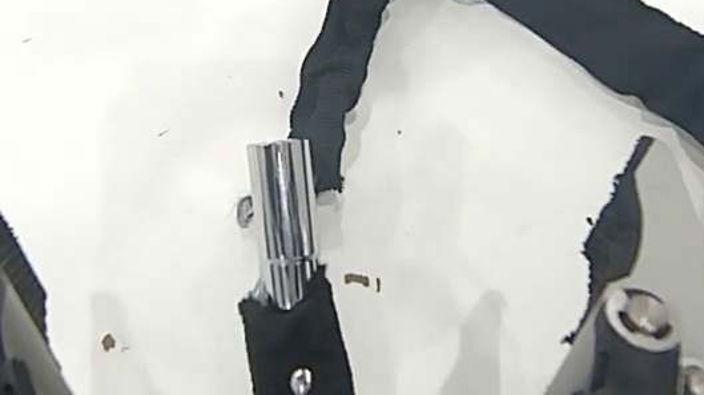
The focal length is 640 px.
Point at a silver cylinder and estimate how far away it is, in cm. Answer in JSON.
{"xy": [284, 192], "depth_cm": 18.9}
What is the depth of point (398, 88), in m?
0.248
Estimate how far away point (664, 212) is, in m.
0.102
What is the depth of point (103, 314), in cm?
20.8
